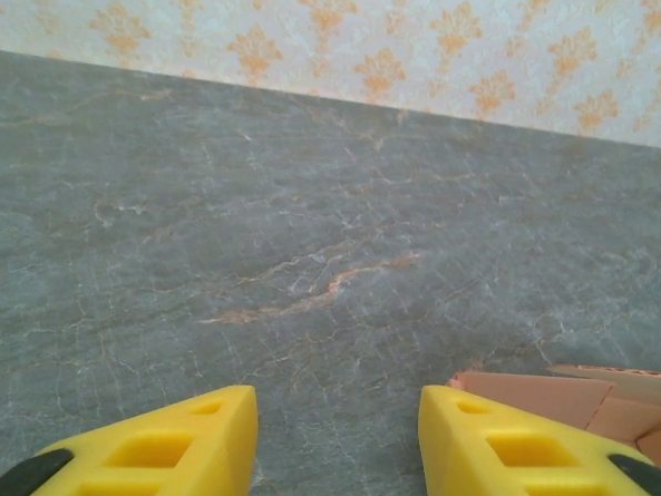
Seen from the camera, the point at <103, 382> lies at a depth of 25 cm.
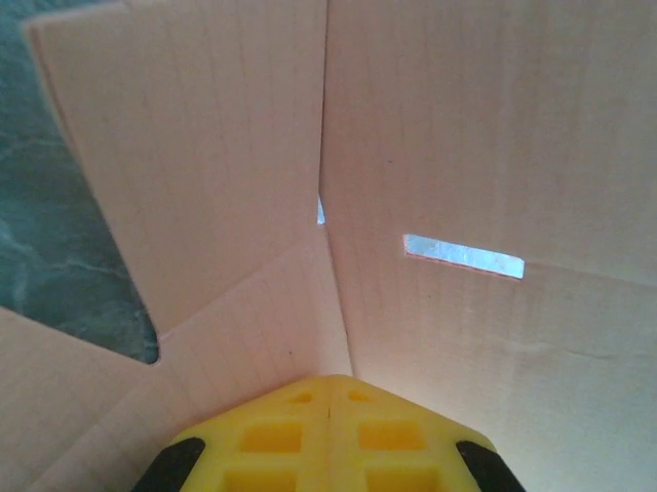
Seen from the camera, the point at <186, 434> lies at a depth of 7 cm.
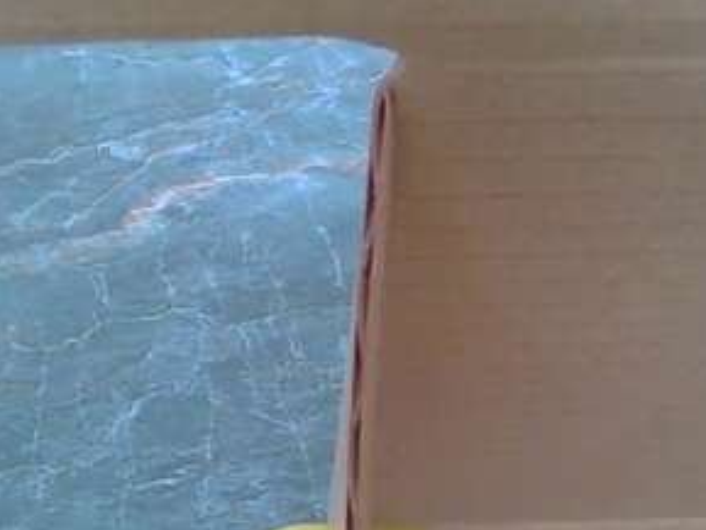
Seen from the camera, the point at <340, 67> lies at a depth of 30 cm.
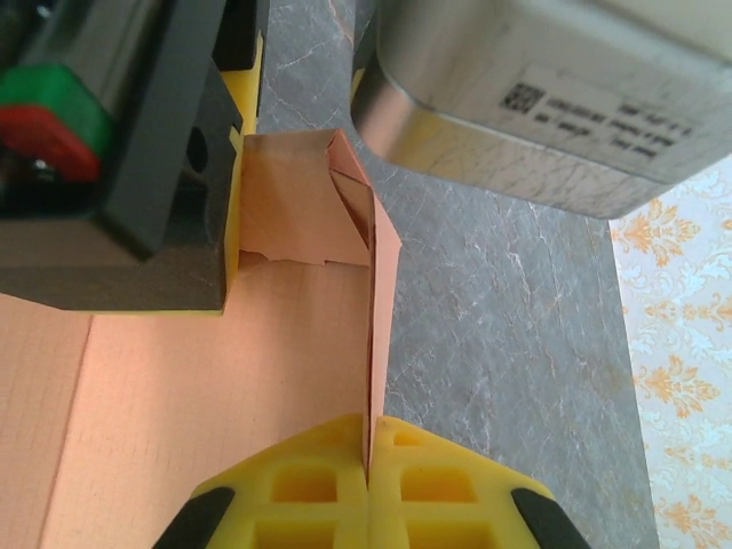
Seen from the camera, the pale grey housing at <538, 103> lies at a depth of 4 cm.
